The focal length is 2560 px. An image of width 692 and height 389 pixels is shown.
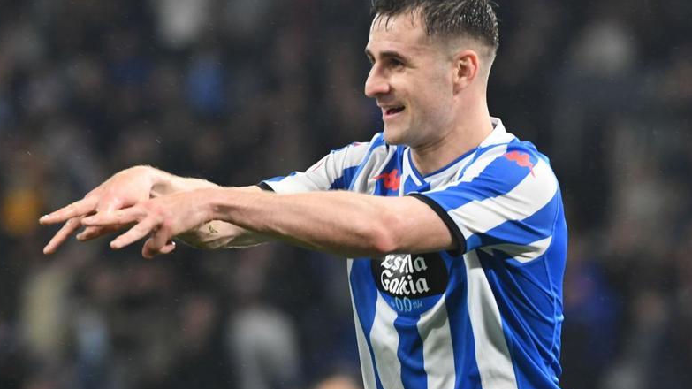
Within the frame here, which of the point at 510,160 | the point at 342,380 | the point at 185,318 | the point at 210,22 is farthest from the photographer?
the point at 210,22

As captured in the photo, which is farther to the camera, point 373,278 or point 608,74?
point 608,74

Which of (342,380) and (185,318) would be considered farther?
(185,318)

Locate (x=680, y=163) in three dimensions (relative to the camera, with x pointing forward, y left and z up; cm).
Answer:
(1861, -243, 23)

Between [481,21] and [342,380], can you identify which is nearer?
[481,21]

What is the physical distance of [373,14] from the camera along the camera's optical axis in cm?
753

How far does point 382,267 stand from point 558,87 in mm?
12361

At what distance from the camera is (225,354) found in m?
16.8

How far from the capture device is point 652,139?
62.4 ft

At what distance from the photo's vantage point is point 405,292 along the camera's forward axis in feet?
23.1

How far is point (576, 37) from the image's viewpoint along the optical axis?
19.7 m

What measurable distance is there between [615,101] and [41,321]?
15.4ft

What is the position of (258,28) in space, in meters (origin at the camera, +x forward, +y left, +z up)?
(20.62, 0.70, 1.33)

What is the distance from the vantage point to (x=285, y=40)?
805 inches

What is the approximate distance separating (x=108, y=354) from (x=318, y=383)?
4.87ft

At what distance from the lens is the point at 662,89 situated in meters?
19.3

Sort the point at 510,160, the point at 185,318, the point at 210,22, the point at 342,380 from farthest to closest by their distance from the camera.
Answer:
the point at 210,22 > the point at 185,318 > the point at 342,380 > the point at 510,160

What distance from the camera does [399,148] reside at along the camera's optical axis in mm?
7644

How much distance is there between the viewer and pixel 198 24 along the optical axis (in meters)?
20.8

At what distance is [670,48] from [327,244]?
46.7 ft

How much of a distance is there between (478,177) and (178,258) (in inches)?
461

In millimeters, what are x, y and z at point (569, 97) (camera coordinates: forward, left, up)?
(19290, -1686, 730)

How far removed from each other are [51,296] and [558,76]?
440 centimetres
